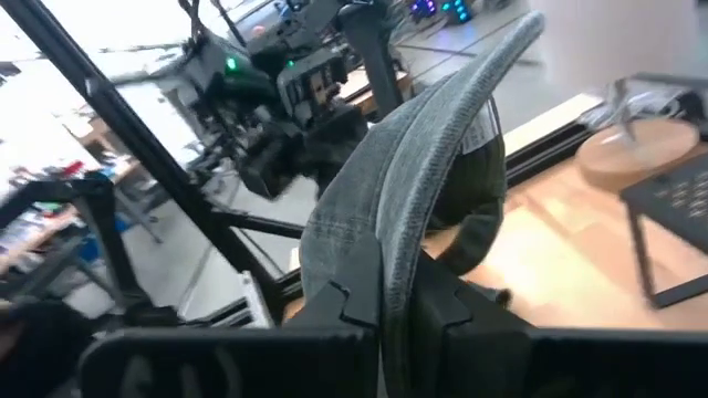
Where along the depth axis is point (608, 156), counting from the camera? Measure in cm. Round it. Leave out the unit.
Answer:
53
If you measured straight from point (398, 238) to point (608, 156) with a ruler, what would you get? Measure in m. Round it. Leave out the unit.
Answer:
0.59
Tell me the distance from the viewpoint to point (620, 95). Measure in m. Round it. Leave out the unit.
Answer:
0.49
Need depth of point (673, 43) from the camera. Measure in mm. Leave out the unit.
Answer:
401
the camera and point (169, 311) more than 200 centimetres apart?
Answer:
No
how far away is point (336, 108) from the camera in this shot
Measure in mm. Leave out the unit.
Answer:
317
